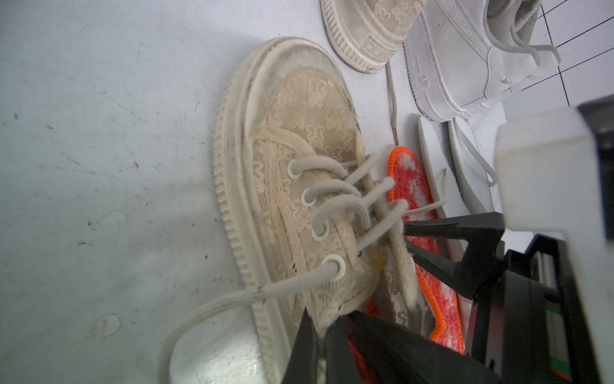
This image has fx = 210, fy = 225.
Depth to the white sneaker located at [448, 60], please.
249mm
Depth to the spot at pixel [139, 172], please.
112mm
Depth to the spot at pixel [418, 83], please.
277mm
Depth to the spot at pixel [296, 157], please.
104mm
